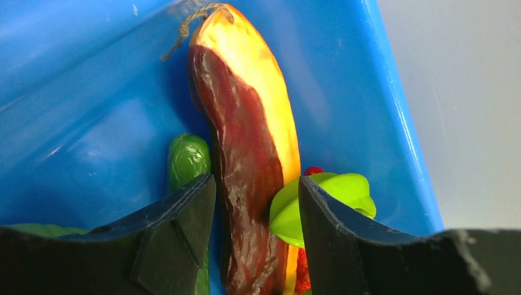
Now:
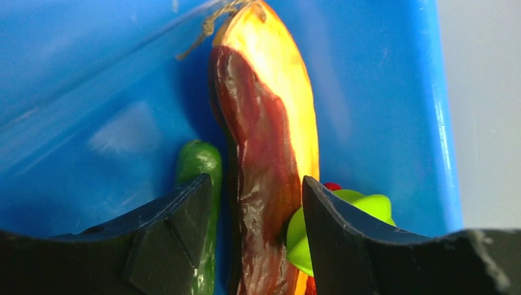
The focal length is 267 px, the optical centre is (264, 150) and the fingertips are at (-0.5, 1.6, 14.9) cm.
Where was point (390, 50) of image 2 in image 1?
[343, 39]
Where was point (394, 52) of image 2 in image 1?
[347, 41]
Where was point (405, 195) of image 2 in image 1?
[380, 174]
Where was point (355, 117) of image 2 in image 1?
[325, 103]
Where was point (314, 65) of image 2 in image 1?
[285, 58]
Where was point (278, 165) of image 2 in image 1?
[258, 149]
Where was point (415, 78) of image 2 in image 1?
[367, 63]
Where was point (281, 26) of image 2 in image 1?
[248, 25]
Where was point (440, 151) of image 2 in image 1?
[403, 133]
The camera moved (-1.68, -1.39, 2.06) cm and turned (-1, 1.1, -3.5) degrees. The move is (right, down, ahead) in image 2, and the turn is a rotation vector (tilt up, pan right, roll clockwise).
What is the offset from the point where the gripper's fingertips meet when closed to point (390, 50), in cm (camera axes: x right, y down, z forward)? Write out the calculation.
Same point in image 1: (343, 39)
Lens distortion: small
Without the rotation = (343, 39) rotated by (1, -1.1, 3.5) degrees = (345, 39)
Disparity in x = 345 - 390 = -45 px
Pixels from centre = 345 - 264 = 81 px
Depth = (focal length * move right - pixels from centre * move ahead) / disparity = (267 * (-1.68) - 81 * 2.06) / (-45) = (-448.56 - 166.86) / (-45) = -615.42 / (-45) = 13.7 cm
Right of the camera = (x - centre x) * depth / focal length = (390 - 264) * 13.7 / 267 = 6.5 cm
Down from the camera = (y - centre y) * depth / focal length = (50 - 150) * 13.7 / 267 = -5.1 cm
From the fingertips = (right, down, depth) - fingertips = (6.5, -5.1, 13.7) - (-0.5, 1.6, 14.9) = (7.0, -6.7, -1.2) cm
Between the fingers? no
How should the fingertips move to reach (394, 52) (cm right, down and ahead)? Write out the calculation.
Same point in image 1: (347, 41)
Lens distortion: small
Without the rotation = (347, 41) rotated by (1, -1.1, 3.5) degrees = (349, 41)
Disparity in x = 349 - 394 = -45 px
Pixels from centre = 349 - 264 = 85 px
Depth = (focal length * move right - pixels from centre * move ahead) / disparity = (267 * (-1.68) - 85 * 2.06) / (-45) = (-448.56 - 175.1) / (-45) = -623.66 / (-45) = 13.9 cm
Right of the camera ~ 6.9 cm
Down from the camera ~ -5.2 cm
From the fingertips = (right, down, depth) - fingertips = (6.9, -5.2, 13.9) - (-0.5, 1.6, 14.9) = (7.4, -6.8, -1.0) cm
Between the fingers? no
